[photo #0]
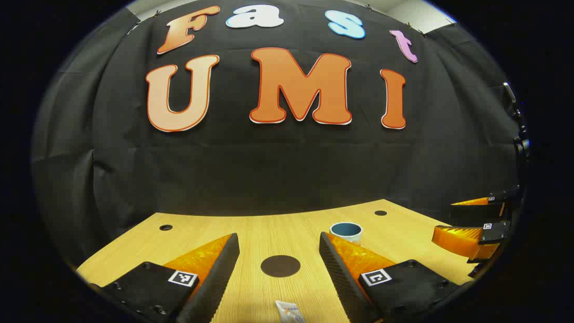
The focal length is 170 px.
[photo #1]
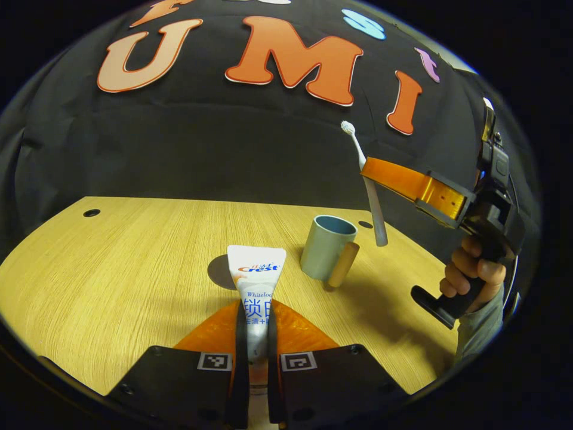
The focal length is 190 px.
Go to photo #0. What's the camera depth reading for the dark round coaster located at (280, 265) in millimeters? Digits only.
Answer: 299
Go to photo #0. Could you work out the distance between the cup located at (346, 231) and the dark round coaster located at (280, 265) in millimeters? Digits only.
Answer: 172
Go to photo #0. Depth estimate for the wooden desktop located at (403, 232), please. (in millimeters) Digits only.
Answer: 372
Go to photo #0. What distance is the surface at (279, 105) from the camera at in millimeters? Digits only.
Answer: 498
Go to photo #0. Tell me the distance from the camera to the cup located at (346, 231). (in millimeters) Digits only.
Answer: 334
